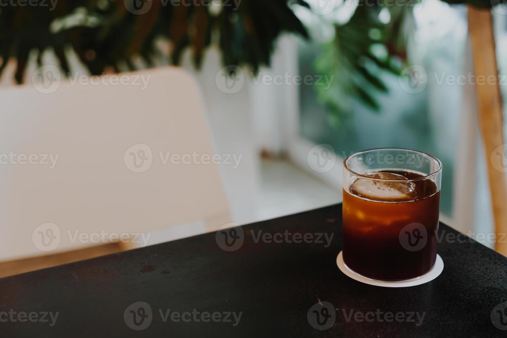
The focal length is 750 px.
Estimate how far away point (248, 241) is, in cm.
69.0
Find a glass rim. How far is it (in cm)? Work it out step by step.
Position in the image: (391, 180)
Edges: (343, 163), (441, 167)
Size in the image = √((441 − 343)² + (167 − 163)²) = 98 px
Physical size ≈ 8.2 cm
Distance = focal length × physical size ÷ size in the image = 750 × 8.2 ÷ 98 = 62.8 cm
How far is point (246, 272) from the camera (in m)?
0.637
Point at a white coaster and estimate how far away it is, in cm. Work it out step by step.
Position in the image: (397, 284)
Edges: (340, 269), (437, 276)
Size in the image = √((437 − 340)² + (276 − 269)²) = 97 px
Physical size ≈ 8.1 cm
Distance = focal length × physical size ÷ size in the image = 750 × 8.1 ÷ 97 = 62.6 cm
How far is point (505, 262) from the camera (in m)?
0.629
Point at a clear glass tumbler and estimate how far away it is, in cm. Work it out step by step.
Position in the image: (390, 212)
Edges: (388, 279), (392, 148)
Size in the image = √((392 − 388)² + (279 − 148)²) = 131 px
Physical size ≈ 10.9 cm
Distance = focal length × physical size ÷ size in the image = 750 × 10.9 ÷ 131 = 62.4 cm
